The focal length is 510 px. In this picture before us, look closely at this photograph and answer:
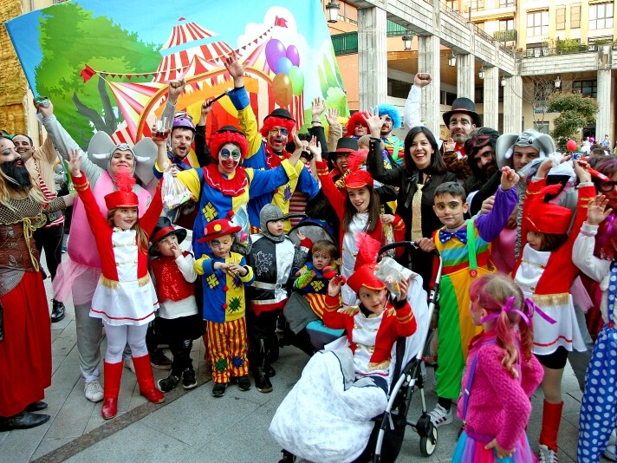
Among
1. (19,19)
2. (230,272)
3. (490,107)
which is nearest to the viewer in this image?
(230,272)

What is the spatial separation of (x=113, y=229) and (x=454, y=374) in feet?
8.62

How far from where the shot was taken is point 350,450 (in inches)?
101

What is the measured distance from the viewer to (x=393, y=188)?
447 cm

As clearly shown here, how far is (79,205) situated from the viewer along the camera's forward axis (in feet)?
13.1

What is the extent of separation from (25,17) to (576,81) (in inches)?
1690

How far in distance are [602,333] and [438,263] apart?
111 centimetres

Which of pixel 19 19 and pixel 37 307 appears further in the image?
pixel 19 19

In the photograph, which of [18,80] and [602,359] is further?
[18,80]

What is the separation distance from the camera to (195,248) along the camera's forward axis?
13.9 feet

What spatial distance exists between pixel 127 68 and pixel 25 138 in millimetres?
1221

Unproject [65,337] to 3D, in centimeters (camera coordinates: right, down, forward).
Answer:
(-262, 114, 554)

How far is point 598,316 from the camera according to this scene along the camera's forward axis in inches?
132

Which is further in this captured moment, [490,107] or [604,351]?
[490,107]

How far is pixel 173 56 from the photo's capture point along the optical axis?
5.60 meters

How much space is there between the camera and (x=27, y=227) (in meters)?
3.69

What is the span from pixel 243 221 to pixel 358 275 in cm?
157

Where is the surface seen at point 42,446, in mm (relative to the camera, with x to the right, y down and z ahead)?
(-1761, 1425, 3410)

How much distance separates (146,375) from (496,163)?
321cm

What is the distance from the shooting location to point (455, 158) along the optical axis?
4.64 m

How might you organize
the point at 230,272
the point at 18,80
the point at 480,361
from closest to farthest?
the point at 480,361 → the point at 230,272 → the point at 18,80

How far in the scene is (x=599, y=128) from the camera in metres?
34.0

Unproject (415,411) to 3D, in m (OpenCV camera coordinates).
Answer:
(0.79, 1.33, 3.71)
